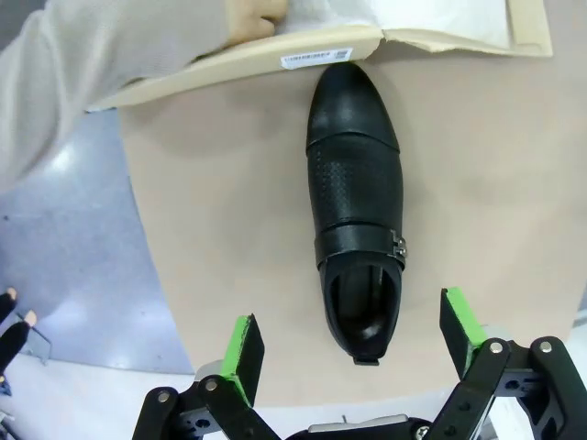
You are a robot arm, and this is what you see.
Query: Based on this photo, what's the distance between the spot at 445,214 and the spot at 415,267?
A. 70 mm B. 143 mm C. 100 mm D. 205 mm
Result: A. 70 mm
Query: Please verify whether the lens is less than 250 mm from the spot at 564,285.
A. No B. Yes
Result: A. No
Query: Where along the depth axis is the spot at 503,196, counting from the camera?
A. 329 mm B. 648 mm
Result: A. 329 mm
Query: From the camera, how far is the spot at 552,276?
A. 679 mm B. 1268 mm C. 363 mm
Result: C. 363 mm
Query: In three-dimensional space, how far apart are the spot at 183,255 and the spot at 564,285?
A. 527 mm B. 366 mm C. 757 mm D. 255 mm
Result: A. 527 mm
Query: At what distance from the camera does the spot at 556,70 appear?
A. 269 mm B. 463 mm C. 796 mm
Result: A. 269 mm
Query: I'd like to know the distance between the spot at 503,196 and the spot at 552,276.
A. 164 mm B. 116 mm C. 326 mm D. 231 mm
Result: A. 164 mm
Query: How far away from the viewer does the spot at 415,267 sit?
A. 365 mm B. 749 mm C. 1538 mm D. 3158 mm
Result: A. 365 mm
